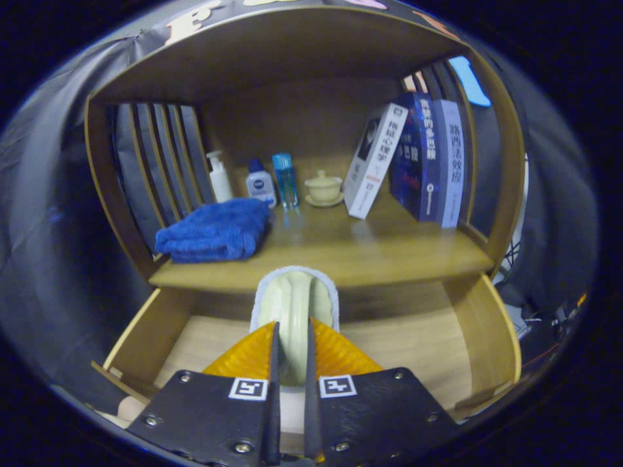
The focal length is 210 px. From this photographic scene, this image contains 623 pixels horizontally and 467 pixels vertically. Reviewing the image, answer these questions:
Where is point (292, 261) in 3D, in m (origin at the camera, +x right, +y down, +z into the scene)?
(-0.027, 0.045, 0.295)

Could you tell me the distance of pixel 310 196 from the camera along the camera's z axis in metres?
0.491

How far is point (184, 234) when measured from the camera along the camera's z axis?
29.2 cm

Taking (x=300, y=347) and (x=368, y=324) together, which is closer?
(x=300, y=347)

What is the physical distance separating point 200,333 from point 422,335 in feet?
1.281

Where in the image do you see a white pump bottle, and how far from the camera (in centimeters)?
(220,176), 45.7 centimeters

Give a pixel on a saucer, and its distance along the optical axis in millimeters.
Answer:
[324, 202], 450 millimeters

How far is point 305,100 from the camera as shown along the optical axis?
1.379ft

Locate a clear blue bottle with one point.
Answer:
(285, 180)

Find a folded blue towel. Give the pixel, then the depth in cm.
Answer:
(215, 231), 28.6 cm

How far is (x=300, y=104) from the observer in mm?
427

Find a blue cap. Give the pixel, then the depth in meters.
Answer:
(256, 165), 0.452 meters

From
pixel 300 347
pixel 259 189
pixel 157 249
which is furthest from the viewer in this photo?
pixel 259 189

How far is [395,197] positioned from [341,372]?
47.6 cm

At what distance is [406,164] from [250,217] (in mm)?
314

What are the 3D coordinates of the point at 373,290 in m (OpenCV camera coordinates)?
(0.119, 0.123, 0.378)

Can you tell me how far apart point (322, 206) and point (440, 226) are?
258 millimetres

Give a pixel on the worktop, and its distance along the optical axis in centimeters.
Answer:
(366, 253), 29.4 centimeters

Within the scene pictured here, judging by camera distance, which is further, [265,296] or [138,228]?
[138,228]

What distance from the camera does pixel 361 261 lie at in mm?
280

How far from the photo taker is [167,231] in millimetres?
293

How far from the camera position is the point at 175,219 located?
380mm

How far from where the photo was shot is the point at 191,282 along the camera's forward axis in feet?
0.883
